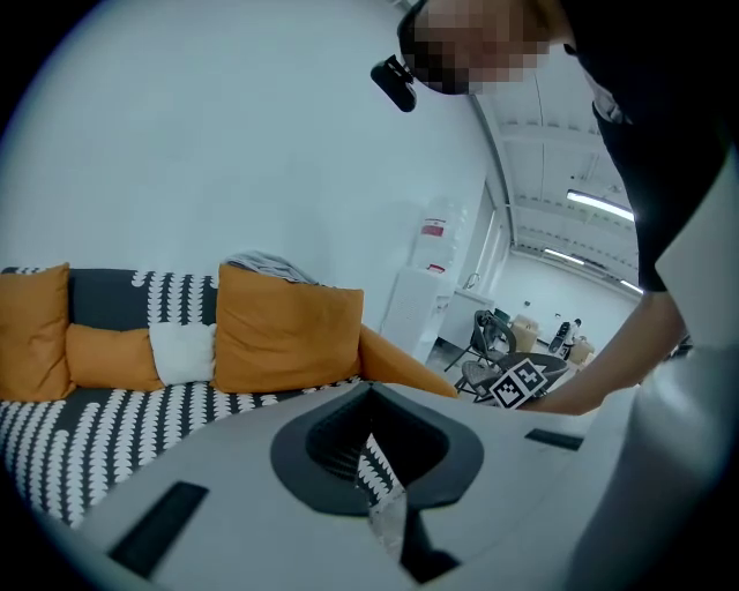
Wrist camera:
the surface at (296, 390) depth value ... 47.0 cm
the surface at (282, 320) depth value ... 48.3 cm
the surface at (432, 161) depth value ... 97.0 cm
